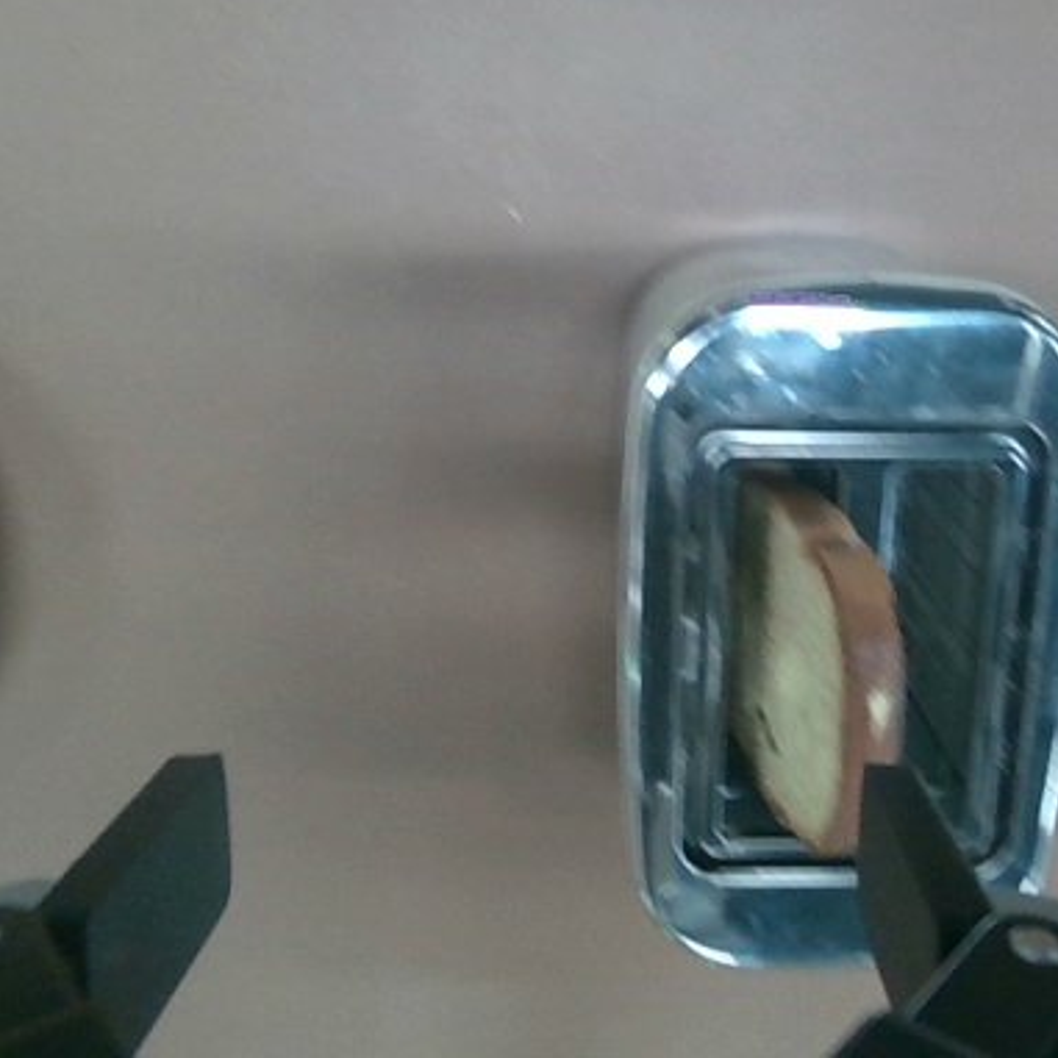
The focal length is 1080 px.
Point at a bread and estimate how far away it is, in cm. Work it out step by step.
Location: (815, 667)
Edges: (810, 848), (826, 498)
Size in pixels = sqrt((826 - 810)^2 + (848 - 498)^2) = 350 px
Real size: about 10.9 cm
Distance from the camera = focal length * real size / size in pixels = 1080 * 10.9 / 350 = 33.6 cm
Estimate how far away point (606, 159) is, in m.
0.51
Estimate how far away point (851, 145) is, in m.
0.51
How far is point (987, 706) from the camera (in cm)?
37.3
